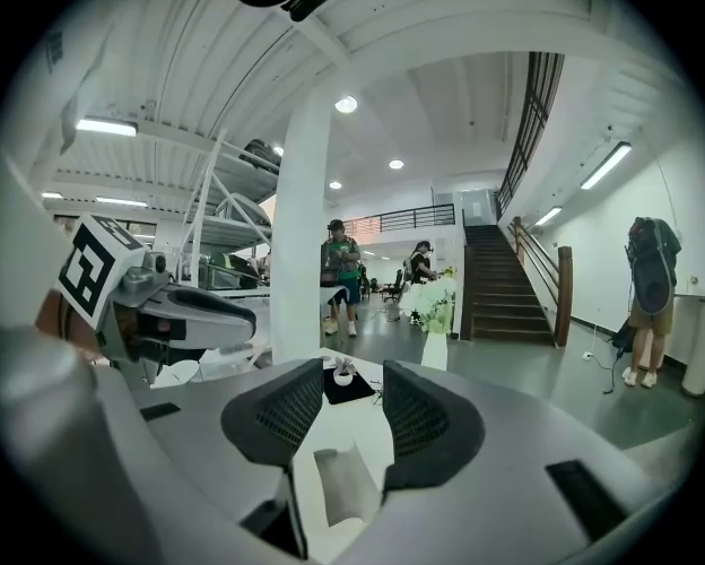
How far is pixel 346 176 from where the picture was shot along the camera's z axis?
6.486 meters

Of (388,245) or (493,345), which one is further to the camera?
(388,245)

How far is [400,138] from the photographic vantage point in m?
4.290

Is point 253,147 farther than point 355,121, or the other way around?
point 355,121

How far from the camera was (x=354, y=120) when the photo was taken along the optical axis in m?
3.741

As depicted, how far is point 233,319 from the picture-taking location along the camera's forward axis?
0.138 meters

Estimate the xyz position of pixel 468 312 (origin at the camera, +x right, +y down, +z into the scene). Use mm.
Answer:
(1559, 411, 2039)

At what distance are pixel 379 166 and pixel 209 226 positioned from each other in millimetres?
6575

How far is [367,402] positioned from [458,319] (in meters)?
2.202

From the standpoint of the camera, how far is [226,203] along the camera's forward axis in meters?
0.946

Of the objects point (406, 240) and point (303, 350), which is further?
point (406, 240)

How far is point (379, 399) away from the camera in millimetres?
451

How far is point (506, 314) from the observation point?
2.070m

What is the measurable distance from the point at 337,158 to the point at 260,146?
18.764 ft

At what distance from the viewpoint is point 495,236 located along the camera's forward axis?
3.707 metres

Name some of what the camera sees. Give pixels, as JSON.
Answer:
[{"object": "case", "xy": [345, 479]}]

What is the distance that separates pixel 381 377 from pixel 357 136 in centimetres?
618.8

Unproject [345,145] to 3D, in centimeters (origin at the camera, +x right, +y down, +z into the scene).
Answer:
(-24.9, -453.2, 473.8)
